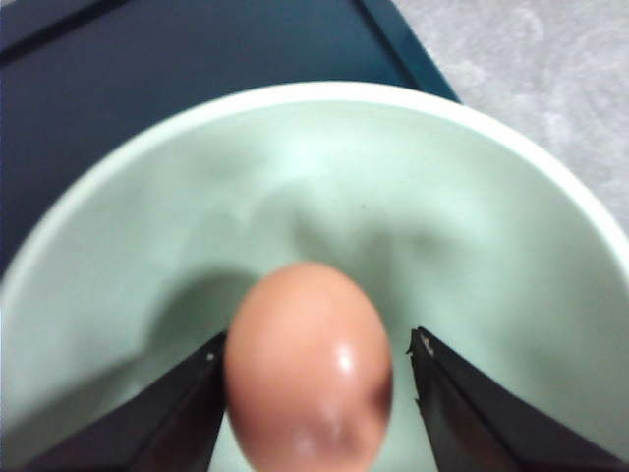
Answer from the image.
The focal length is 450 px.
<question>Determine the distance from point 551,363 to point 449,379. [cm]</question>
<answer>3.6</answer>
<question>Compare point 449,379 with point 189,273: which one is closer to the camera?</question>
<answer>point 449,379</answer>
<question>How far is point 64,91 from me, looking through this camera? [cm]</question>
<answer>13.9</answer>
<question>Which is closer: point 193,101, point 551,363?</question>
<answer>point 551,363</answer>
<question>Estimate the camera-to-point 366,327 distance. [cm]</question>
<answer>10.3</answer>
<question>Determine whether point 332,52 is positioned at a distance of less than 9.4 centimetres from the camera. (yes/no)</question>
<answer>No</answer>
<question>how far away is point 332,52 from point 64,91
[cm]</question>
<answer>8.7</answer>
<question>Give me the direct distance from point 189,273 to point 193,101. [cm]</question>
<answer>5.7</answer>
